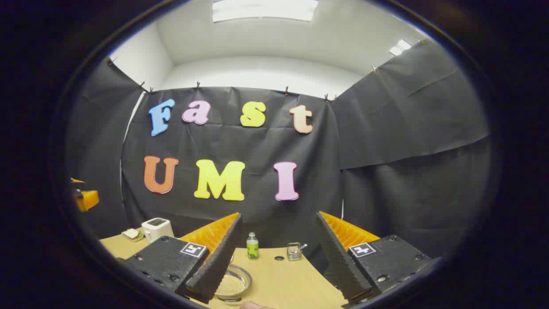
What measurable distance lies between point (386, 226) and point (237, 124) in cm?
127.9

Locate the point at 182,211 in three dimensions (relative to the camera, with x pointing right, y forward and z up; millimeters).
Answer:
(-658, 777, -446)

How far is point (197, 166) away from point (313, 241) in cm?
105.9

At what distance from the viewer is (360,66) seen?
1.81 metres

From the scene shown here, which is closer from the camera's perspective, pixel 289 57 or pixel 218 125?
pixel 218 125

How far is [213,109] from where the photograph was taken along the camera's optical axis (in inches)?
41.41

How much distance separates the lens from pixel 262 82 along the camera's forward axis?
1361 millimetres

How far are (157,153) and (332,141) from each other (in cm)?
138.4

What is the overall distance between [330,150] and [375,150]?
40.5 centimetres

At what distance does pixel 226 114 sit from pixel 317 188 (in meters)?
0.97

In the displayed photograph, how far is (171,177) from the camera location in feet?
2.67

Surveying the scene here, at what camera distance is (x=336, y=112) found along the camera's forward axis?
3.762 feet

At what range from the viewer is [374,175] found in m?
0.67

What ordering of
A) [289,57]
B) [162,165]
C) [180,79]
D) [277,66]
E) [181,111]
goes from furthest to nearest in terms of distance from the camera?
[289,57]
[277,66]
[180,79]
[181,111]
[162,165]

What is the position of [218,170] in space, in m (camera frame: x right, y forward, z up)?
(-0.397, 0.953, -0.122)

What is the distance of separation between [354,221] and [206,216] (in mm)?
1005

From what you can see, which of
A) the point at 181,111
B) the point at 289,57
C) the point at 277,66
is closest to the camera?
the point at 181,111

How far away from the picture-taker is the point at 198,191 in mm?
866

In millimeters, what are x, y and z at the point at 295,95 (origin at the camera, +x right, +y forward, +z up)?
(204, 1270, 647)

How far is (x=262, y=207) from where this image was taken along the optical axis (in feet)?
2.97

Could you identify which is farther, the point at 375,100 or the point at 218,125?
the point at 218,125

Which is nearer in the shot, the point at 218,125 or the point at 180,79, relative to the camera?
the point at 218,125

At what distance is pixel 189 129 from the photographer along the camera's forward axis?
94.9 centimetres
